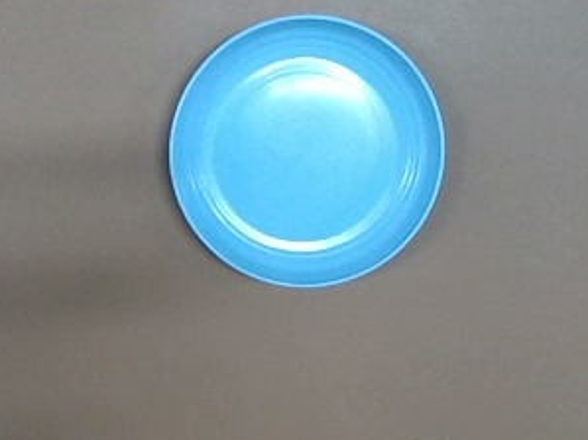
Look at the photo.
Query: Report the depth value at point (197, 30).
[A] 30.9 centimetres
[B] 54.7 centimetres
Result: B
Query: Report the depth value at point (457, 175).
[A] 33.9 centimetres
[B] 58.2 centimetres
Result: B
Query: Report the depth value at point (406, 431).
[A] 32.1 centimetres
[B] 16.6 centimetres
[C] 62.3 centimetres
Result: C
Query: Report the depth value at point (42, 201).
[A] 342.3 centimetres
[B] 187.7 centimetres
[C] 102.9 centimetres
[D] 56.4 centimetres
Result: D
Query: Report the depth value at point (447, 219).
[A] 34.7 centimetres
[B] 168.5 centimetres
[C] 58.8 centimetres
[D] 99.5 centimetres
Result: C
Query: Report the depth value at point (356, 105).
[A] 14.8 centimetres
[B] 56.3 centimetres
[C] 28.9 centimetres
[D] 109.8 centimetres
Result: B
